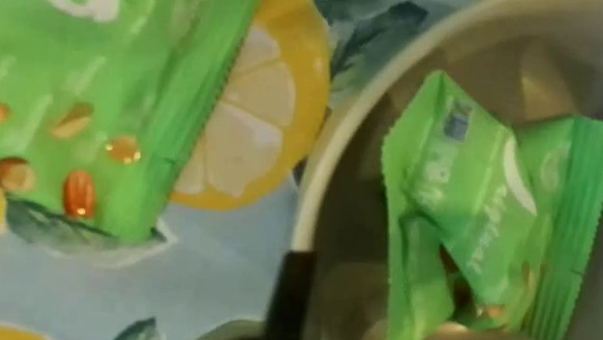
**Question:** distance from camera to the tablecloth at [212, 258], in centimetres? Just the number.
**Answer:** 23.8

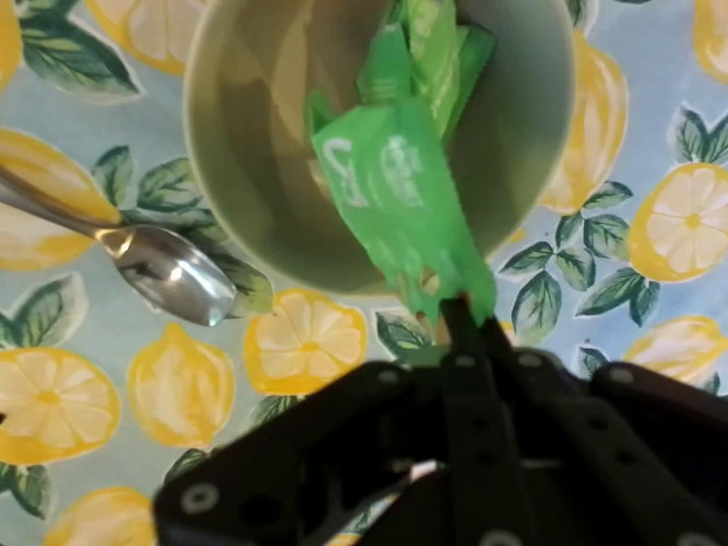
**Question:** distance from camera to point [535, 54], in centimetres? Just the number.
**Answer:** 21.6

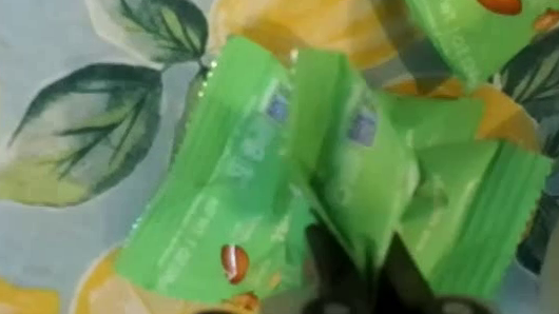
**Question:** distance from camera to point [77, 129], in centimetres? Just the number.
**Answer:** 22.6

